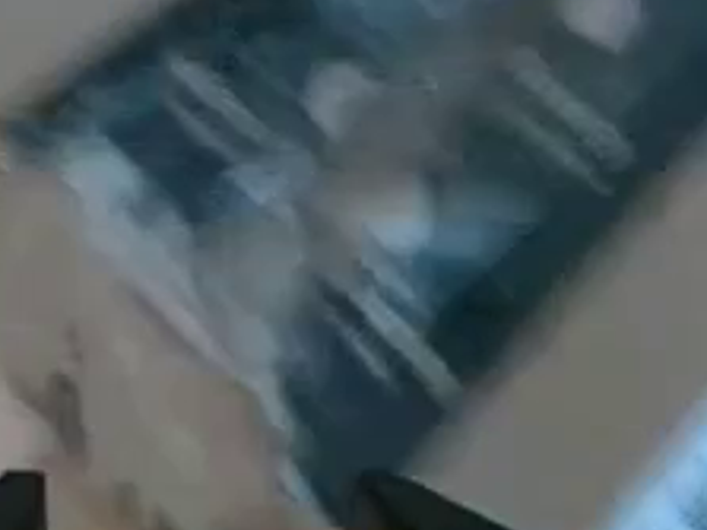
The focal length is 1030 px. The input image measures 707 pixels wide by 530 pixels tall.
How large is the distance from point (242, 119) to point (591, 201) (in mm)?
59

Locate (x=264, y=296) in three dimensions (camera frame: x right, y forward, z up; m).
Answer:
(-0.014, 0.160, -0.005)

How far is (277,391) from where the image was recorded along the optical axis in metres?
0.16

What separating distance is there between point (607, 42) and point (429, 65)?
32 mm

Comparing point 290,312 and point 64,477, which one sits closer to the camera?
point 290,312

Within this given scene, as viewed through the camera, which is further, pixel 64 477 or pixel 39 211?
pixel 64 477

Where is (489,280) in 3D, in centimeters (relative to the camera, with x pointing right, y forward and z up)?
(2.1, 17.3, -0.3)

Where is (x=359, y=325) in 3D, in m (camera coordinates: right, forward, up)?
(0.000, 0.164, -0.010)

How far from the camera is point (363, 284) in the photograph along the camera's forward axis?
0.545ft

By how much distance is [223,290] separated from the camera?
0.16 meters

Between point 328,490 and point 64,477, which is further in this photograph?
point 64,477

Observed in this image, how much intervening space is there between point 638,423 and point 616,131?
0.162 ft

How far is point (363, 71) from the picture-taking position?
0.581ft

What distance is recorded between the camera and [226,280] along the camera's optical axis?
0.522ft

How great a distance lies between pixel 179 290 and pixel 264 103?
1.38 inches

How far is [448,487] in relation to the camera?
16.1 centimetres

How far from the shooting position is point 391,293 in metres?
0.17

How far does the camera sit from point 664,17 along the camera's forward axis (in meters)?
0.20

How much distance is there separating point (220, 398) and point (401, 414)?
28mm

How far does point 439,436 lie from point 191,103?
0.214 feet

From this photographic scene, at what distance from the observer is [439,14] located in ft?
0.61
